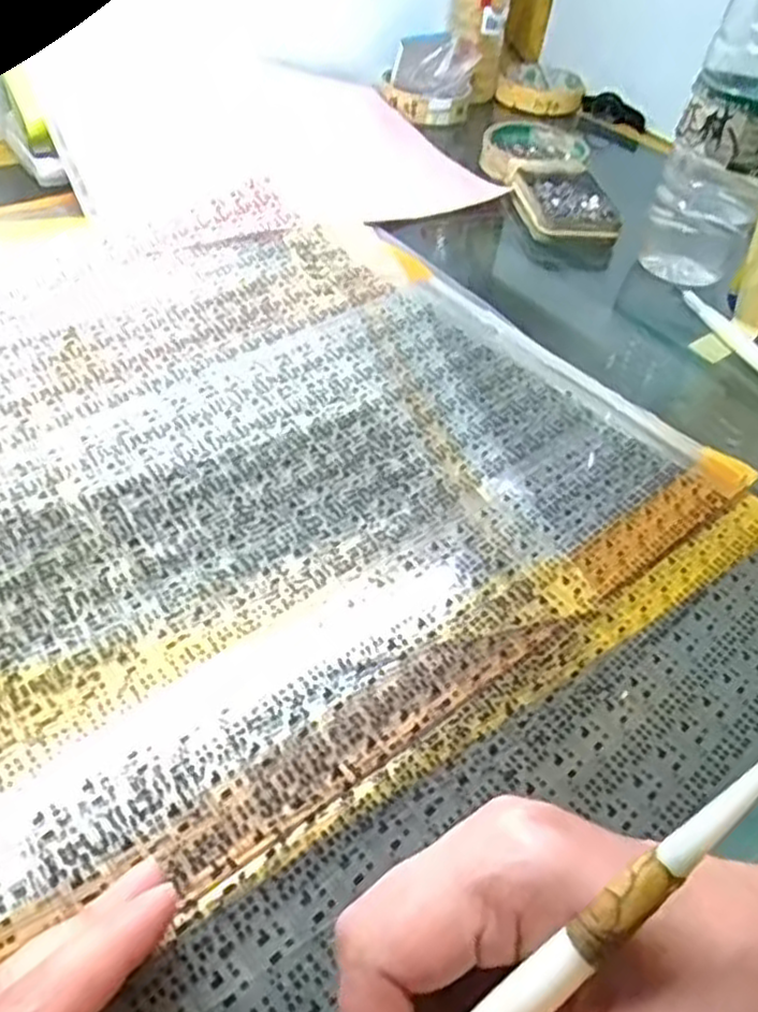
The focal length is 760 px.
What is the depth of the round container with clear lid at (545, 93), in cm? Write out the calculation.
Endpoints: (497, 80), (582, 98)
Actual size ~ 8.6 cm
Size in pixels = sqrt((582 - 497)**2 + (98 - 80)**2) = 87 px
Distance = focal length * actual size / size in pixels = 760 * 8.6 / 87 = 75.1 cm
